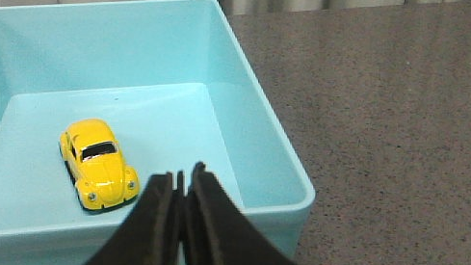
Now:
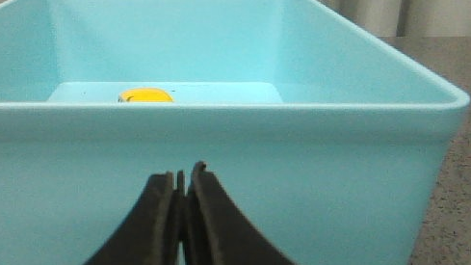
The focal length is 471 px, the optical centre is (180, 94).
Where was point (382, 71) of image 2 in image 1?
[272, 136]
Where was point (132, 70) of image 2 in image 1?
[78, 80]
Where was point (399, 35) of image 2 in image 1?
[324, 7]
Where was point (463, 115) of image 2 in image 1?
[309, 208]
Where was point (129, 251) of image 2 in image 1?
on the gripper
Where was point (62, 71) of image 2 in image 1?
[12, 85]
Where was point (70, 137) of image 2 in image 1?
[28, 248]
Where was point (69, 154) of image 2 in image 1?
[29, 258]
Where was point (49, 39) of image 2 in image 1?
out of view
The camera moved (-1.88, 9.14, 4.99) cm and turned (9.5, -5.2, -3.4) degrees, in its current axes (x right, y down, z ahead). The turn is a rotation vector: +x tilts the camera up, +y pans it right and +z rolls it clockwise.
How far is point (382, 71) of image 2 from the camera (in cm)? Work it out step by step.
In image 1: (272, 136)
Lens distortion: small
Corrected for the turn = (272, 136) rotated by (-9.5, 5.2, 3.4) degrees = (316, 226)
Disparity in y = 226 - 71 = 155 px
Pixels from centre = 226 - 94 = 132 px
Depth = (focal length · move down - pixels from centre · move ahead) / disparity = (471 · 9.14 - 132 · 4.99) / 155 = (4304.94 - 658.68) / 155 = 3646.26 / 155 = 23.5 cm
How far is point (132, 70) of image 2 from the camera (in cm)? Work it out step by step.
In image 1: (78, 80)
Lens distortion: small
Corrected for the turn = (78, 80) rotated by (-9.5, 5.2, 3.4) degrees = (120, 153)
Disparity in y = 153 - 70 = 83 px
Pixels from centre = 153 - 94 = 59 px
Depth = (focal length · move down - pixels from centre · move ahead) / disparity = (471 · 9.14 - 59 · 4.99) / 83 = (4304.94 - 294.41) / 83 = 4010.53 / 83 = 48.3 cm
